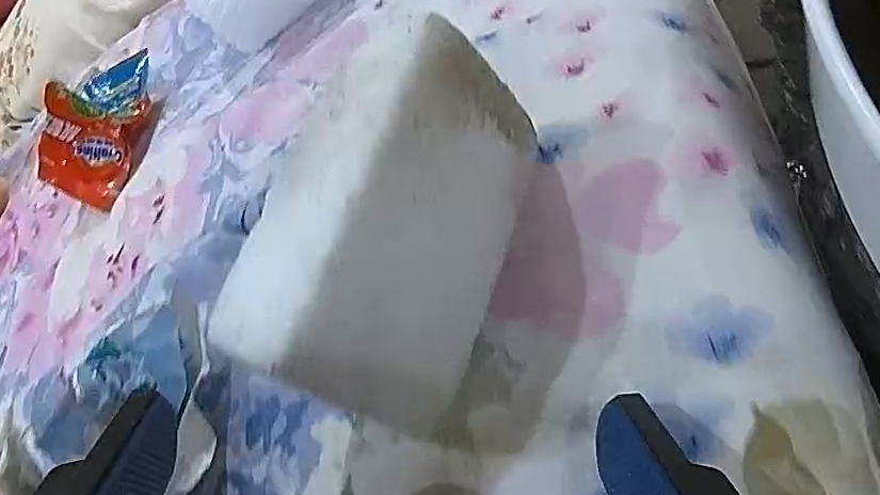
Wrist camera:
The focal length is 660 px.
Is the width of the white foam block at (357, 288) above 0.12 meters? Return a boolean.
False

